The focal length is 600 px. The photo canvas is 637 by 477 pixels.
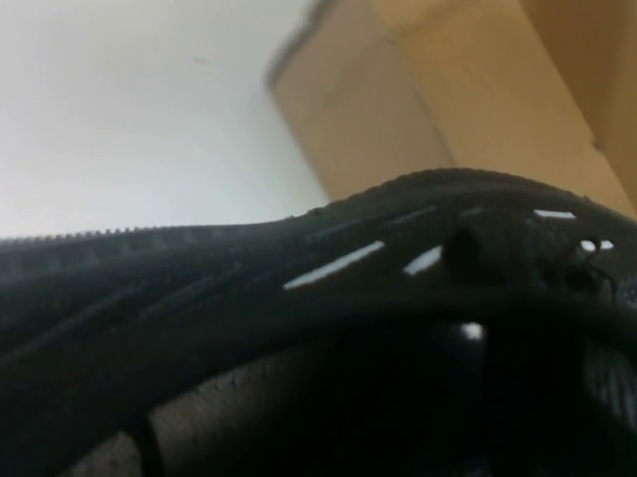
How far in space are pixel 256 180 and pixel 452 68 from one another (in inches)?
6.08

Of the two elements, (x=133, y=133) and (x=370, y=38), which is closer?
(x=370, y=38)

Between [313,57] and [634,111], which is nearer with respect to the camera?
[313,57]

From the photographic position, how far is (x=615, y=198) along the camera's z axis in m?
0.422

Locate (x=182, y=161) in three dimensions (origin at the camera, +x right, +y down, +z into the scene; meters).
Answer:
(-0.071, -0.047, 0.334)

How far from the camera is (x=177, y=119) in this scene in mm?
338

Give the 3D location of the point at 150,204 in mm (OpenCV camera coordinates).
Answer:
(-86, -22, 324)

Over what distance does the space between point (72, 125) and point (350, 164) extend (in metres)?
0.149

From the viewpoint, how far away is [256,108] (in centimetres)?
35.4

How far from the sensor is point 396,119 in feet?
0.838

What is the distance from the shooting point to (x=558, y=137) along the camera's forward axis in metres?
0.415

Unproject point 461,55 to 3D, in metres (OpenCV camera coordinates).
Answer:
(0.100, -0.126, 0.397)

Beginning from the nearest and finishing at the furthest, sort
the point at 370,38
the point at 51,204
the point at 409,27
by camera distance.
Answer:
the point at 370,38 → the point at 51,204 → the point at 409,27

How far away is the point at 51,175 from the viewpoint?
1.019ft

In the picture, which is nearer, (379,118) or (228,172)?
(379,118)

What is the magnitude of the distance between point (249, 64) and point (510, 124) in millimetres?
178

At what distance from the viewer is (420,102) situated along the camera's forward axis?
23.7 centimetres

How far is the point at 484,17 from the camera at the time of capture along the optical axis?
0.407m

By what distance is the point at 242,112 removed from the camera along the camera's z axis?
351 millimetres

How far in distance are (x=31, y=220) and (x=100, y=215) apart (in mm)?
32

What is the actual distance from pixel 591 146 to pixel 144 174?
30.4 centimetres

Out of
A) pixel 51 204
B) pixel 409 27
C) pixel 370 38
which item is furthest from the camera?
pixel 409 27

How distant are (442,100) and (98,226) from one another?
225 millimetres
